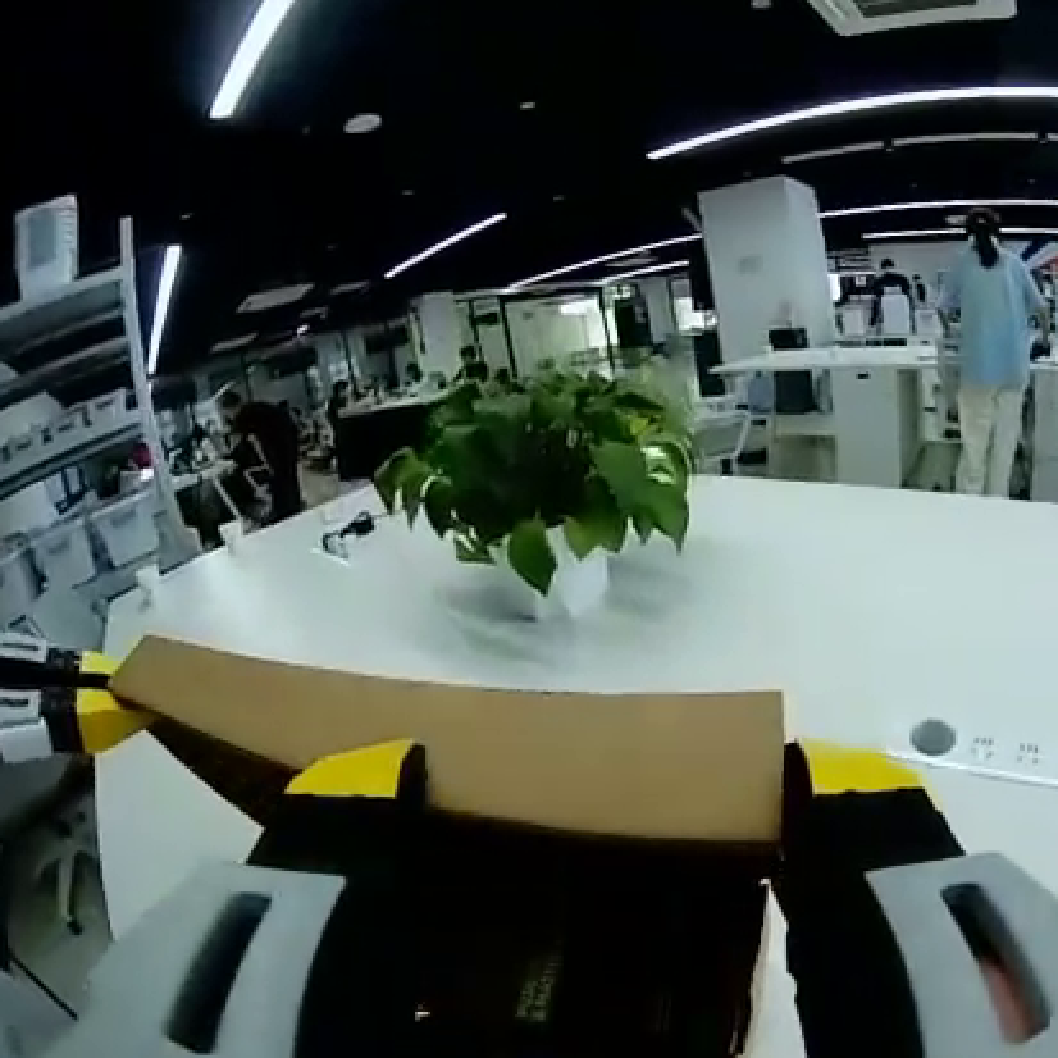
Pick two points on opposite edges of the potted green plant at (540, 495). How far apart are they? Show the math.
True size ≈ 27.0 cm
Edges: (479, 562), (640, 387)
Apparent size = √((640 − 479)² + (562 − 387)²) = 238 px
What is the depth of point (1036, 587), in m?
0.481
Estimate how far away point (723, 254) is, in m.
5.009
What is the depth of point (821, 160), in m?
4.114
